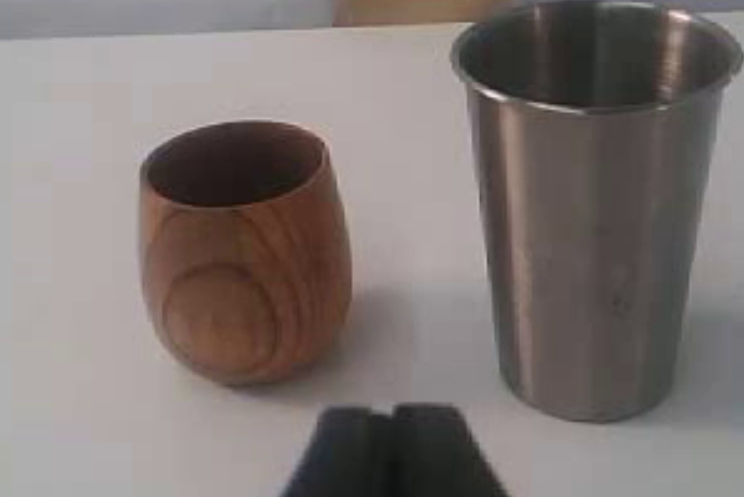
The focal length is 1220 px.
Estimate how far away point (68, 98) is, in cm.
64.5
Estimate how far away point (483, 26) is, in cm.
38.5
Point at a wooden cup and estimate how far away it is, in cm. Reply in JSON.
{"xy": [240, 213], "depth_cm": 37.8}
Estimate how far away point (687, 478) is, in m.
0.370
